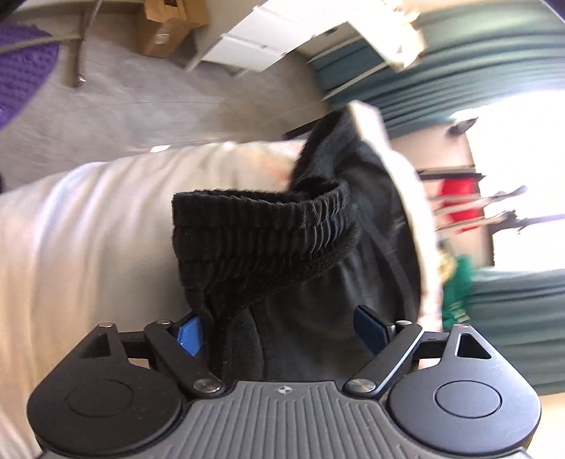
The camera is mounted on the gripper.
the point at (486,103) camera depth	113.0 cm
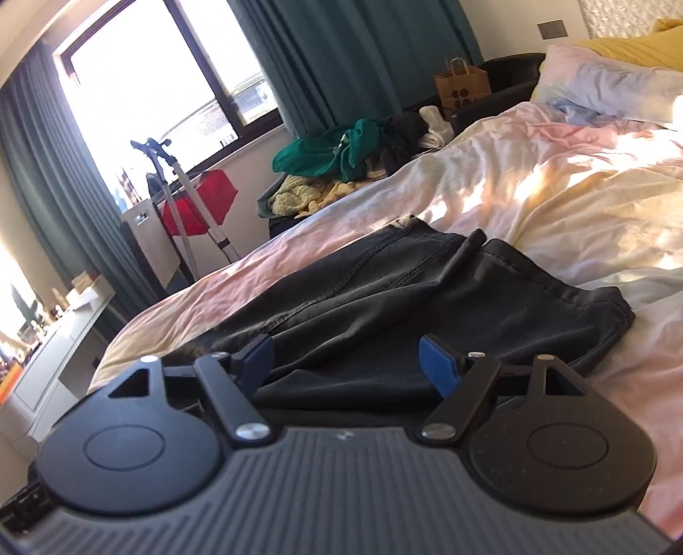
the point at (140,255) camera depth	101.6 cm
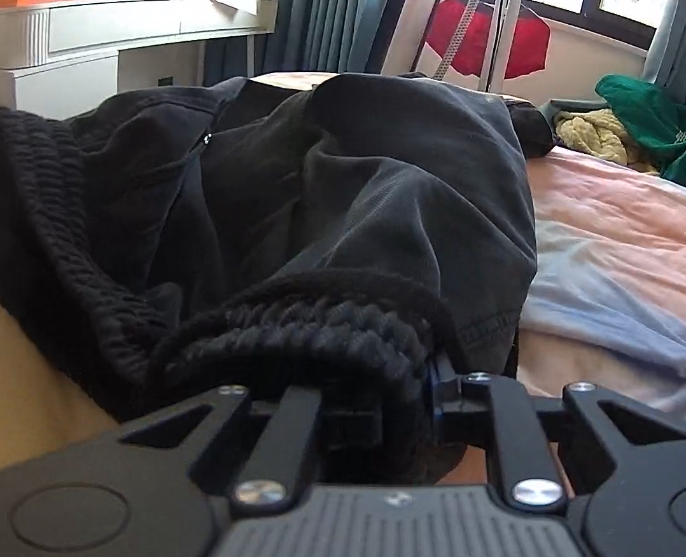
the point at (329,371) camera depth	10.3 cm
